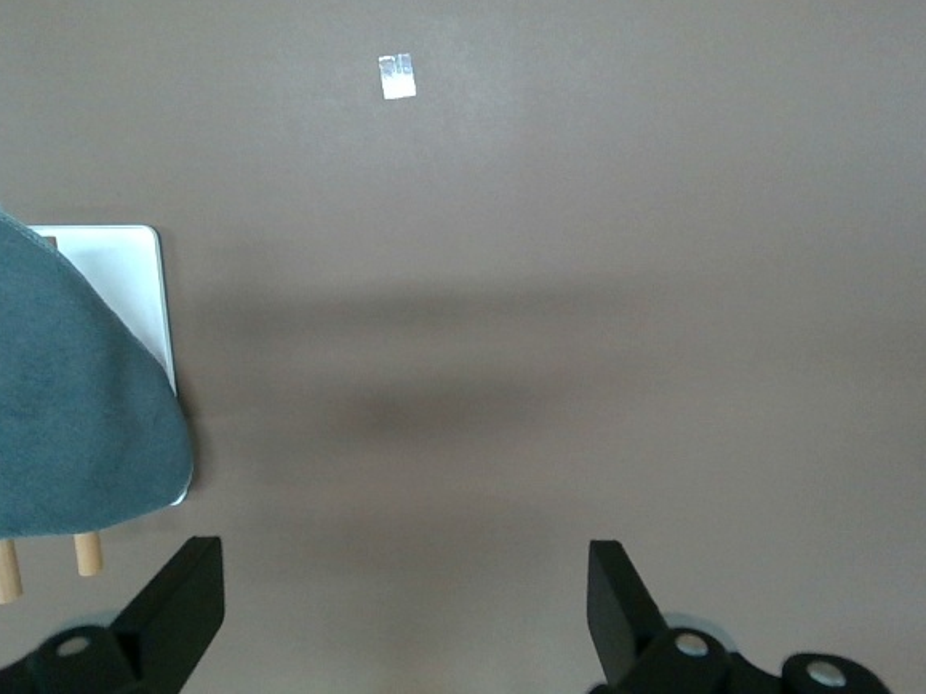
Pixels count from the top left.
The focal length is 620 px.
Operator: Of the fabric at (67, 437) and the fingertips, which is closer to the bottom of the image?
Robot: the fingertips
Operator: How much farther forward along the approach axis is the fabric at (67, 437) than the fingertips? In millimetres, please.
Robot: 243 mm
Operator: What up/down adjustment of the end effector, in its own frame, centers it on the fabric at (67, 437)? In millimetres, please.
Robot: 40 mm down
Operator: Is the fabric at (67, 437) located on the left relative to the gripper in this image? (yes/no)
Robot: yes
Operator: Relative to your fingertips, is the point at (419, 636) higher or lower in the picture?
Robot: lower
